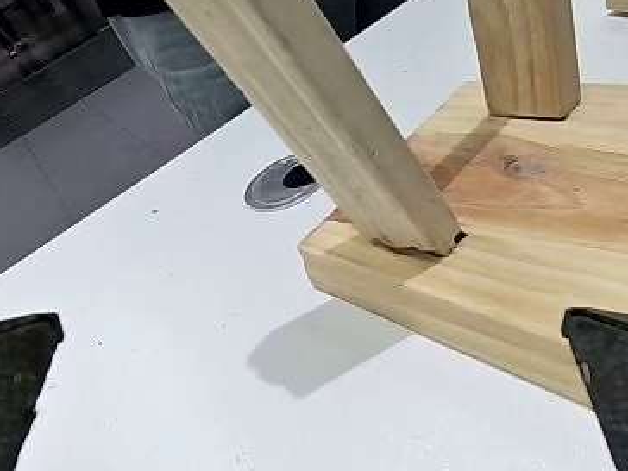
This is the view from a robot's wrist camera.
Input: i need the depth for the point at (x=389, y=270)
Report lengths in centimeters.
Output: around 20.2 centimeters
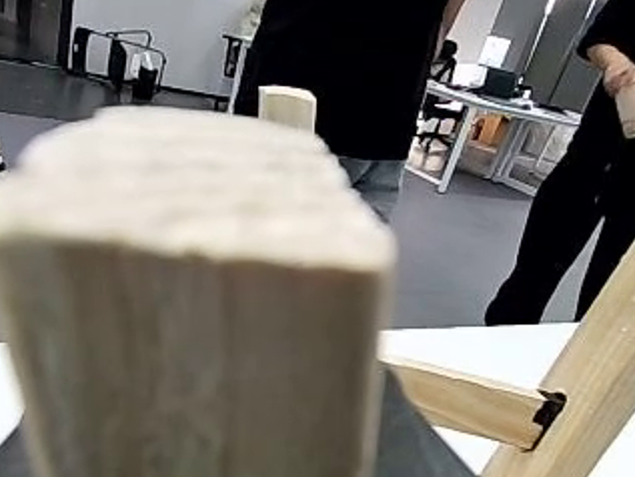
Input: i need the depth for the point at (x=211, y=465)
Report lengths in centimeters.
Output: around 5.0 centimeters
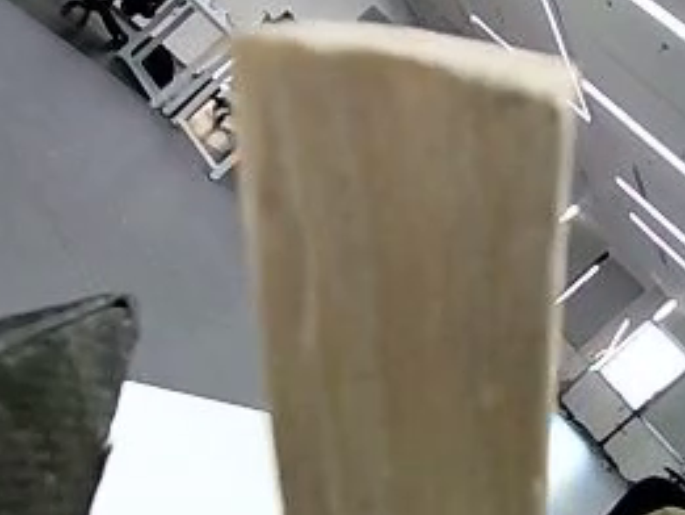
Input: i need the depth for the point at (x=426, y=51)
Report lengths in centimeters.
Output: around 6.0 centimeters
